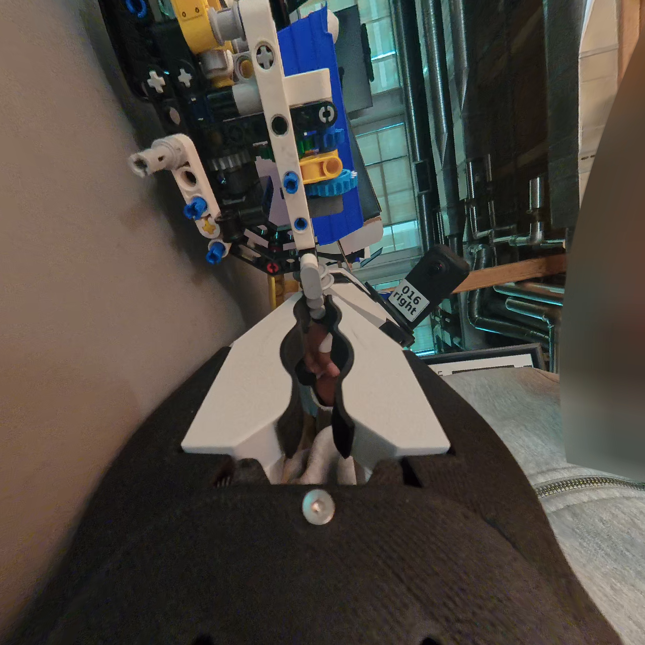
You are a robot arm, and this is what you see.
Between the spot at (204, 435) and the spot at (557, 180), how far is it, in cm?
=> 318.1
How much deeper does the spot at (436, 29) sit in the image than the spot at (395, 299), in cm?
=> 400.4
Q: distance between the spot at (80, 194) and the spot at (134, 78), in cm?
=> 5.0
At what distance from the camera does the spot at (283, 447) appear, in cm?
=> 7.1
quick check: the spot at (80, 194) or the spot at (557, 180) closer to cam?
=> spot at (80, 194)
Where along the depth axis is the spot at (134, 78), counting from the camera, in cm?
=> 8.8
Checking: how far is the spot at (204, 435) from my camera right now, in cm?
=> 6.7
